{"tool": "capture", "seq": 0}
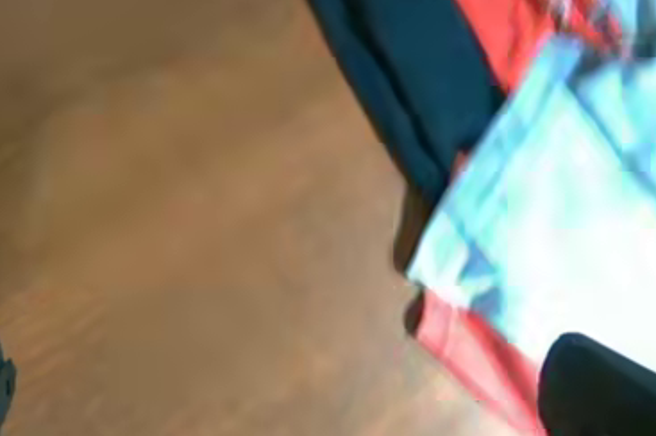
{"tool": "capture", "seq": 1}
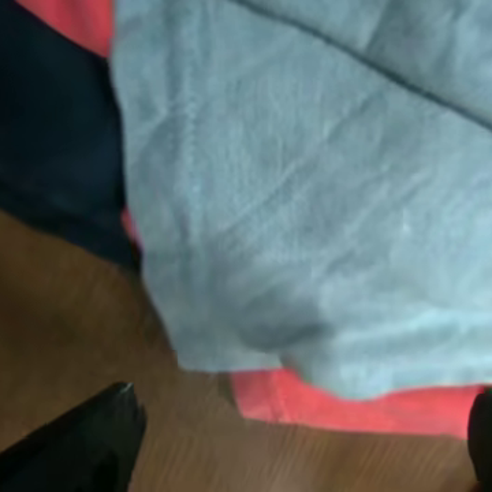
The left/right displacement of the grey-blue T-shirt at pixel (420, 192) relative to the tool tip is 3.2 cm to the right.
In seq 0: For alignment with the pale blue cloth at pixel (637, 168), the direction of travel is right.
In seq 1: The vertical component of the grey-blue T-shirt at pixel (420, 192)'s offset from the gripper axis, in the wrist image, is 3.3 cm up.
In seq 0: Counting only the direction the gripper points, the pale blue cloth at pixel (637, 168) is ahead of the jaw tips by 18.8 cm.
